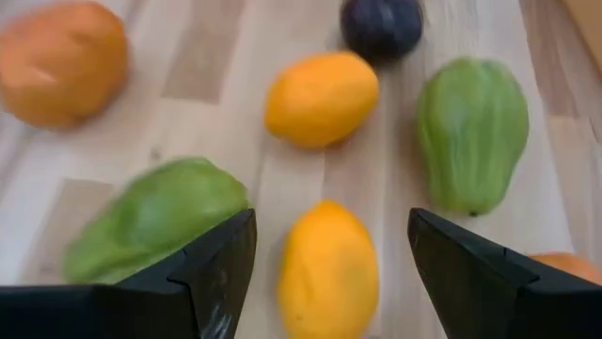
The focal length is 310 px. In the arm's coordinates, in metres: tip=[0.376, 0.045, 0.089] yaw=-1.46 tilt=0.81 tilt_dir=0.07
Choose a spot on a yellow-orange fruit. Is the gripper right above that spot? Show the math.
Yellow-orange fruit: pixel (328, 273)
Going straight down, the gripper lands at: (321, 252)
Offset right in the picture ~ 0.003 m
Offset up in the picture ~ -0.010 m
Picture right, in the arm's axes = (cos(yaw), sin(yaw)) = (cos(-1.46), sin(-1.46)) = (0.111, -0.994)
Picture up, in the arm's axes = (-sin(yaw), cos(yaw)) = (0.994, 0.111)
Move = offset right * picture right + offset up * picture up = 0.003 * (0.111, -0.994) + (-0.010) * (0.994, 0.111) = (-0.010, -0.004) m
New position = tip + move = (0.376, 0.045) + (-0.010, -0.004) = (0.366, 0.041) m
Length of the move = sqrt((-0.010)**2 + (-0.004)**2) = 0.011 m
Lined up (within 0.02 m)? 0.011 < 0.02, so yes
